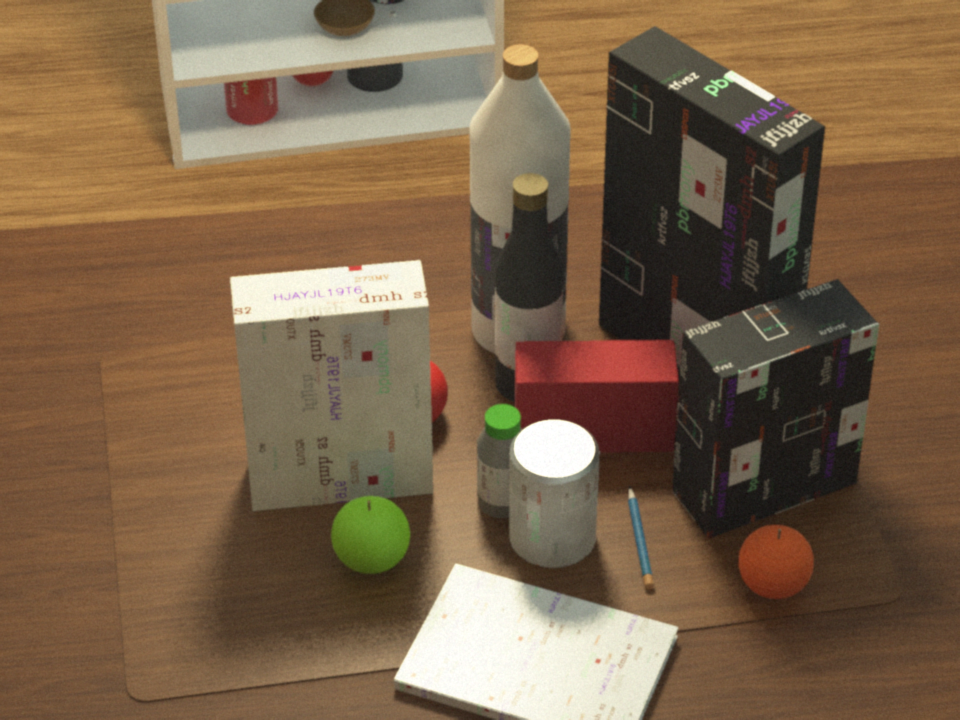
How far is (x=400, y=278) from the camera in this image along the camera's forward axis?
2035 mm

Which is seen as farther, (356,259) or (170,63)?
(170,63)

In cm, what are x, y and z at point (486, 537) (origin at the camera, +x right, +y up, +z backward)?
(0.6, -15.2, -212.1)

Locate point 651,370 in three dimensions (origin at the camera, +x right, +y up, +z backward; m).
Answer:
(0.149, -0.009, -2.147)

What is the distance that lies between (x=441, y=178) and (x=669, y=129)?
1712 millimetres

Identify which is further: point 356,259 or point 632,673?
point 356,259

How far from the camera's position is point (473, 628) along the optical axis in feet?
6.662

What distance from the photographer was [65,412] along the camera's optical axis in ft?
7.345

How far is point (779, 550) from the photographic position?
2.033 meters

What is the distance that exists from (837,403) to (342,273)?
0.429m

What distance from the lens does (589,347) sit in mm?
2169

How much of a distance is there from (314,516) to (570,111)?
1.870 m

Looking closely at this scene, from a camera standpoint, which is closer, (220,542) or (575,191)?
(220,542)

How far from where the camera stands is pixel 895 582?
2.081 metres

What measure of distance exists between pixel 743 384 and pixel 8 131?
2136mm

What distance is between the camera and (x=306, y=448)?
2101mm

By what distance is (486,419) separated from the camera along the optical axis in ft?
6.831
